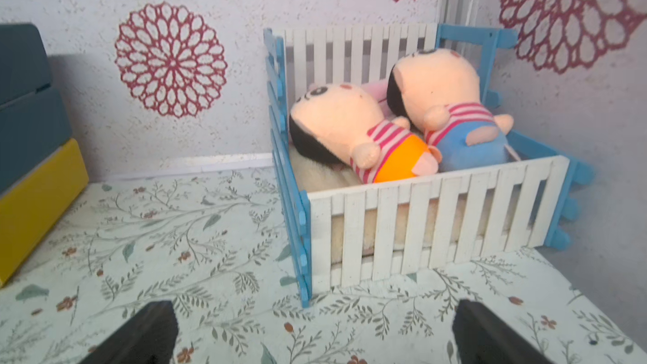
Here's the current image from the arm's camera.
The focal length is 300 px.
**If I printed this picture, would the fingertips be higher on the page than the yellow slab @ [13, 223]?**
no

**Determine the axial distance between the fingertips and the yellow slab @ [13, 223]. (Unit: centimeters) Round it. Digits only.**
19

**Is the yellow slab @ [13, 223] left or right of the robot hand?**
left

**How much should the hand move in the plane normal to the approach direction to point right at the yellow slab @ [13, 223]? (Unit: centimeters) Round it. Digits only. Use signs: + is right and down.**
-33, 13

